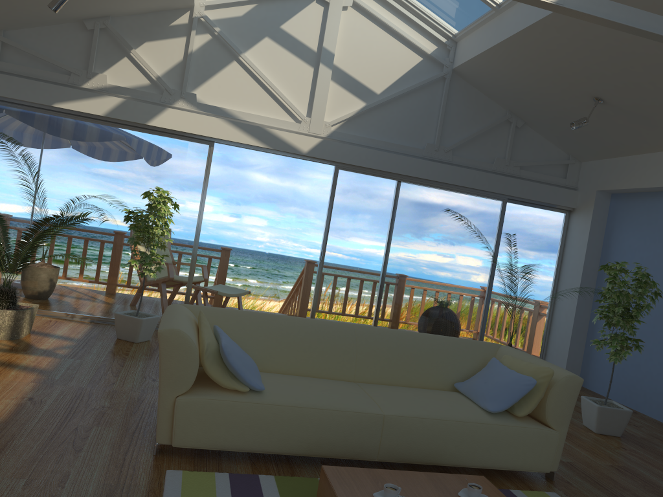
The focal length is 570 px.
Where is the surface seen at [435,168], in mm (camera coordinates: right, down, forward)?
(1141, -878, 6303)

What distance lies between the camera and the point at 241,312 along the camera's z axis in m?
3.66

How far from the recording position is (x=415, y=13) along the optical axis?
6.23m

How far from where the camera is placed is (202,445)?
112 inches

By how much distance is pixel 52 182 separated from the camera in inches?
218

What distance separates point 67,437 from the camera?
290cm

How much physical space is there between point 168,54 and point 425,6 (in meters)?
2.71

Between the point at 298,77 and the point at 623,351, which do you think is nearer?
the point at 623,351

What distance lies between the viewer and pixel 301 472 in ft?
9.63

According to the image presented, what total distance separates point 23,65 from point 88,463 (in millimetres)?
4259

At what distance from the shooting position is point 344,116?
6077 millimetres

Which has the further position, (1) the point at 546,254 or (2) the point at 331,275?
(1) the point at 546,254

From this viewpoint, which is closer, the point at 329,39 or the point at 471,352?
the point at 471,352

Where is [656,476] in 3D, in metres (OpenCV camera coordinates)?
(2.14, 1.50, 3.78)

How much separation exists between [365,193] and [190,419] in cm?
384

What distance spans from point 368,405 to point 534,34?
3609 millimetres

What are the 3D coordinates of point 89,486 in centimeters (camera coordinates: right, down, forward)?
(-103, 101, 245)

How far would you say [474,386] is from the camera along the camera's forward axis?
3548 mm

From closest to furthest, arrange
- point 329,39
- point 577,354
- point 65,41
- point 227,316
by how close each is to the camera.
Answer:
point 227,316 < point 65,41 < point 329,39 < point 577,354

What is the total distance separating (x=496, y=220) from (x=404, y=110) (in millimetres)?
1644

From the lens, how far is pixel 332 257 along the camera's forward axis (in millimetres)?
6171

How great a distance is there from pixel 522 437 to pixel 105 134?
462 cm

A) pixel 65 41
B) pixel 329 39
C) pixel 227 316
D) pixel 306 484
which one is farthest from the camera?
pixel 329 39
